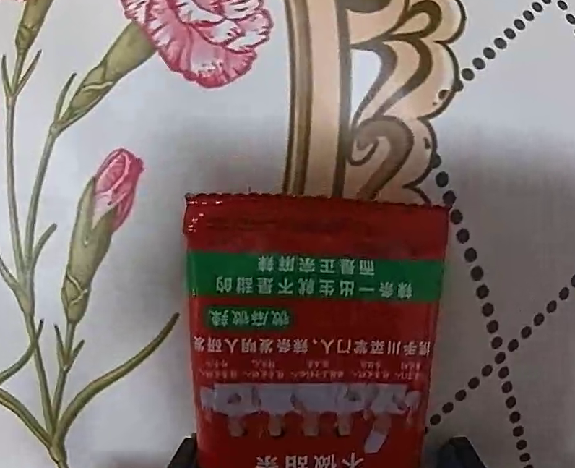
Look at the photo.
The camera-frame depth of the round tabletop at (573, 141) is 10.7 centimeters.
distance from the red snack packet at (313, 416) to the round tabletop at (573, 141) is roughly 10.3 centimeters
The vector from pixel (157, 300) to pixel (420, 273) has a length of 6.1 centimeters.
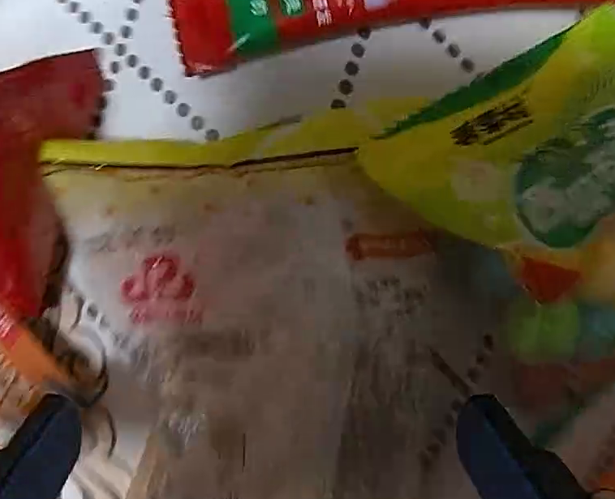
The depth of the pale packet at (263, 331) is 10.9 centimeters.
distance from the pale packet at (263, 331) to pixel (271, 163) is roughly 3.7 centimeters
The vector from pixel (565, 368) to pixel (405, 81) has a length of 7.7 centimeters.
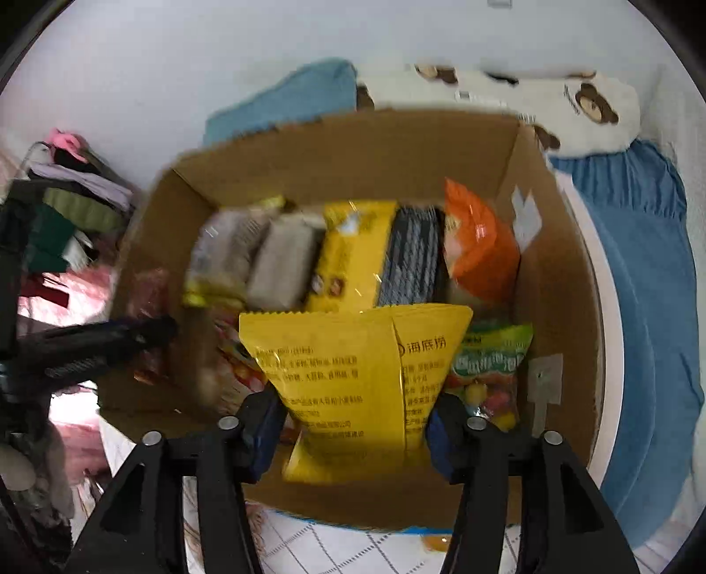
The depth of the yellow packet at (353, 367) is 9.0 centimeters.
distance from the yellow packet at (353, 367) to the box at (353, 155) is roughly 18.1 centimeters
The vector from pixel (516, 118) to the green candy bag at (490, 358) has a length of 17.3 centimeters.
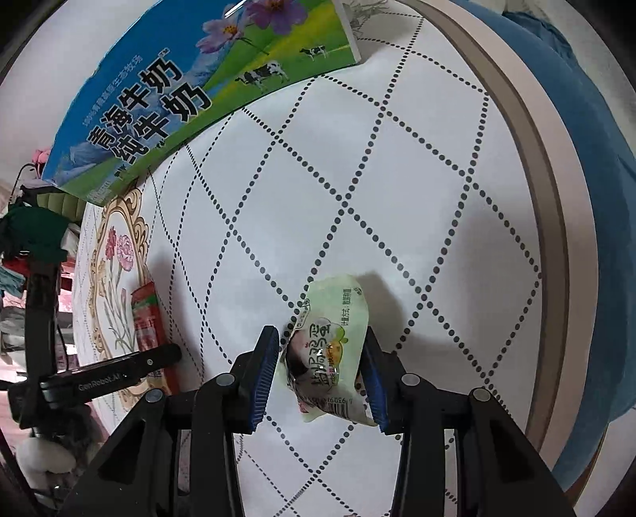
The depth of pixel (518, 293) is 9.8 centimeters.
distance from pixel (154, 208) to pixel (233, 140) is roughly 10.8 centimeters
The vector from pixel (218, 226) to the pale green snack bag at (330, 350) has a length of 12.0 centimeters.
